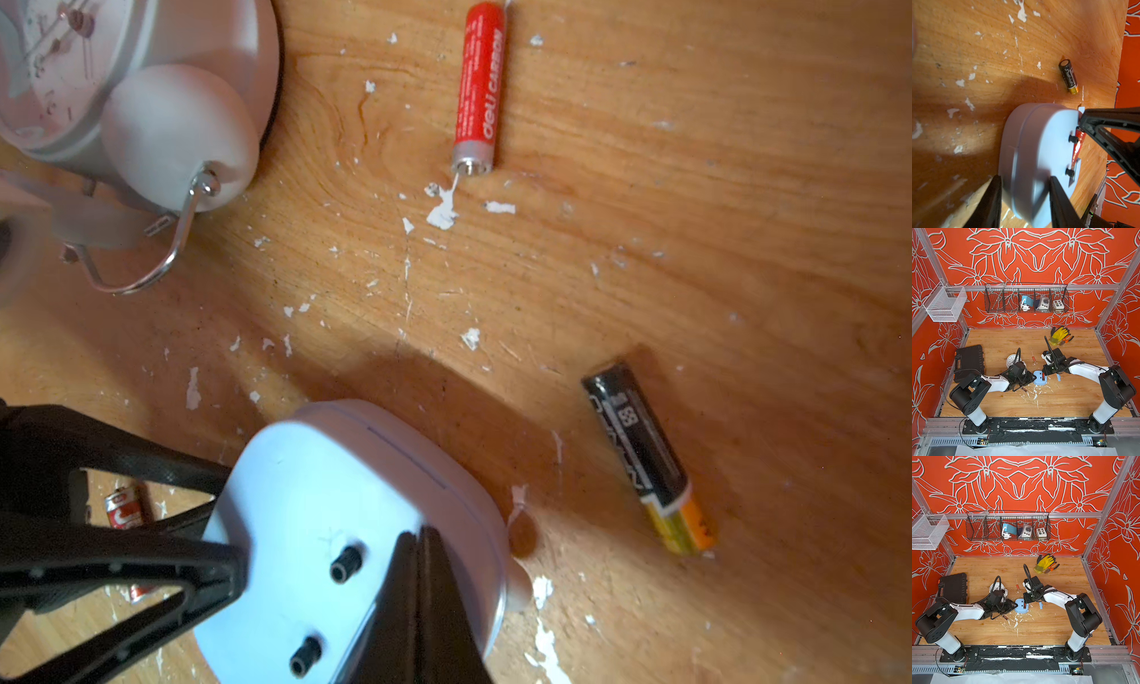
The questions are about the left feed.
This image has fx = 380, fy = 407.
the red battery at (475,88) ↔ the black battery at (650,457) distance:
0.114 meters
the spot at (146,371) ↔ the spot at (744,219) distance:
0.250 meters
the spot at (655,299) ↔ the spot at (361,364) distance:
0.102 meters
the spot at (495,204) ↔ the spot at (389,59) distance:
0.070 meters
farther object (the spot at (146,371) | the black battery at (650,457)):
the spot at (146,371)
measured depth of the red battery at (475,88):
0.122 meters
